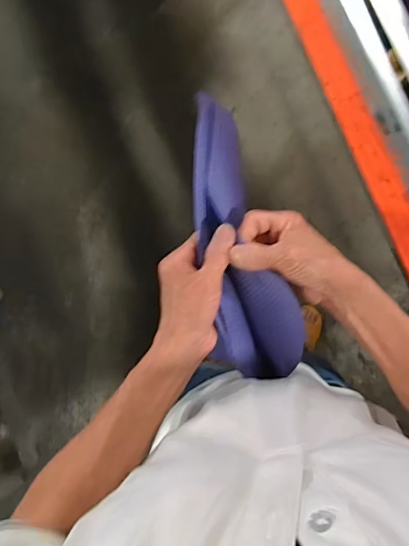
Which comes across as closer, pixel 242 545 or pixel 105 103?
pixel 242 545

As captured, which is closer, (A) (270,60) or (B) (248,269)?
(B) (248,269)

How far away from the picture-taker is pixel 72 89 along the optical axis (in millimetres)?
1277

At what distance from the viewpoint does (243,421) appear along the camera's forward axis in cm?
33.8

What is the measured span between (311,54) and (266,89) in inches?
20.51

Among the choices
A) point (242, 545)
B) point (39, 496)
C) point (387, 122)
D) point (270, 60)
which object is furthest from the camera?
point (270, 60)

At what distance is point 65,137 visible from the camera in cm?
127.5

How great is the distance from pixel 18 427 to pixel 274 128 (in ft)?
3.666

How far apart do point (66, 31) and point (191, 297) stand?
123.4 cm

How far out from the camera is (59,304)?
4.130 ft

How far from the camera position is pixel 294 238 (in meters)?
0.399

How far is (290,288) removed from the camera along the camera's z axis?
41.3 centimetres

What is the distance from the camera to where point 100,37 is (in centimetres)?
128.5

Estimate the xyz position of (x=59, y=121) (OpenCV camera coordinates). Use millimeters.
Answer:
(-417, -446, 1271)

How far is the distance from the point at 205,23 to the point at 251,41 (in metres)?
0.155

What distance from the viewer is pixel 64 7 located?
127.7 cm

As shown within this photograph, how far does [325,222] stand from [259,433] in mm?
1095

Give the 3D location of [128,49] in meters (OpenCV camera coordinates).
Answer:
(-0.224, -0.680, 1.291)

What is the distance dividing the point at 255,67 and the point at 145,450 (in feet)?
3.828

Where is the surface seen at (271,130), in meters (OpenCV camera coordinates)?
(0.207, -0.436, 1.277)

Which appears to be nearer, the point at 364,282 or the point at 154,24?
the point at 364,282

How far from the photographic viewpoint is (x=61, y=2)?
1274 millimetres

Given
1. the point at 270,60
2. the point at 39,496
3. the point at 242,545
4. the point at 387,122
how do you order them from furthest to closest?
the point at 270,60 → the point at 387,122 → the point at 39,496 → the point at 242,545
